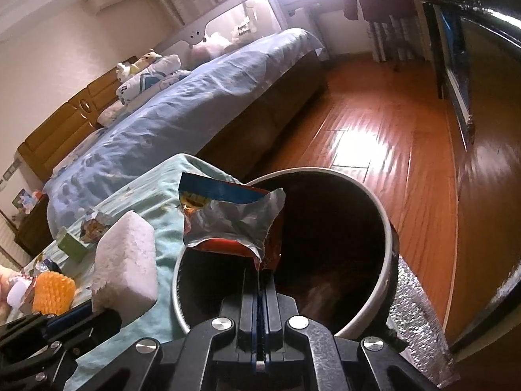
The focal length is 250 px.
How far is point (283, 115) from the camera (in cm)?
125.7
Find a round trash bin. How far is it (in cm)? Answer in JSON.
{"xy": [387, 240], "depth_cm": 15.9}
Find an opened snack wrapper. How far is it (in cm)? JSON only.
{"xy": [233, 221], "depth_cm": 11.9}
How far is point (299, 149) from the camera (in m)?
1.200
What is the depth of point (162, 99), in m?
0.790
